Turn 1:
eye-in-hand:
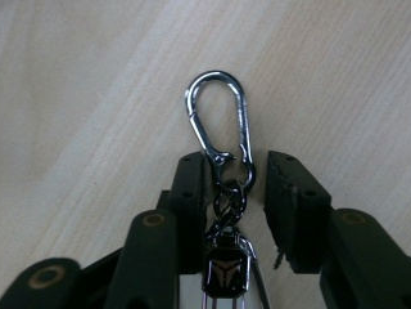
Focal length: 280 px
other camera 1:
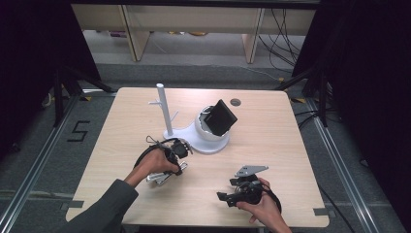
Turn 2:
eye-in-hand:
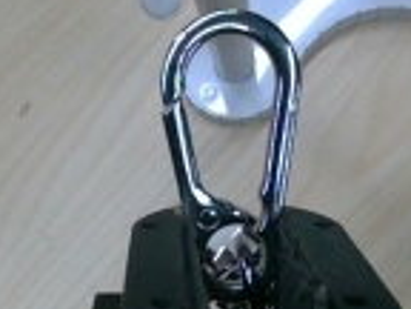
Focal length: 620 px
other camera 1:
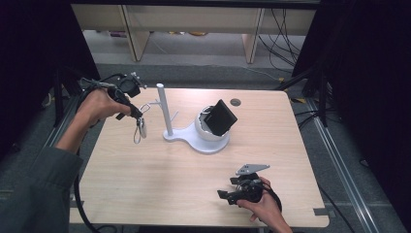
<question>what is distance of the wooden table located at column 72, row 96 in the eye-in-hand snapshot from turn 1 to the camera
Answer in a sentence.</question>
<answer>The camera is separated from the wooden table located at column 72, row 96 in the eye-in-hand snapshot from turn 1 by 10.8cm.</answer>
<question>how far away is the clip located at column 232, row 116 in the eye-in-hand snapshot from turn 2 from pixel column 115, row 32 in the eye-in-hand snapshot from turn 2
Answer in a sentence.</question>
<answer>A string stretched from pixel column 115, row 32 in the eye-in-hand snapshot from turn 2 to the clip located at column 232, row 116 in the eye-in-hand snapshot from turn 2 would measure 8.2cm.</answer>
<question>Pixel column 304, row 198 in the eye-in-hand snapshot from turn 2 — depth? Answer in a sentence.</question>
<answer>Looking through the camera, pixel column 304, row 198 in the eye-in-hand snapshot from turn 2 is about 31.5cm away.</answer>
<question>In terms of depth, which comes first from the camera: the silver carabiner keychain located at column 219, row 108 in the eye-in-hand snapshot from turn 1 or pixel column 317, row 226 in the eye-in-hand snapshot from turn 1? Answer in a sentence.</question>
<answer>Of the silver carabiner keychain located at column 219, row 108 in the eye-in-hand snapshot from turn 1 and pixel column 317, row 226 in the eye-in-hand snapshot from turn 1, the one in front from the camera's view is pixel column 317, row 226 in the eye-in-hand snapshot from turn 1.</answer>
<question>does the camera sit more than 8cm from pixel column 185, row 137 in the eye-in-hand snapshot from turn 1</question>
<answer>yep</answer>
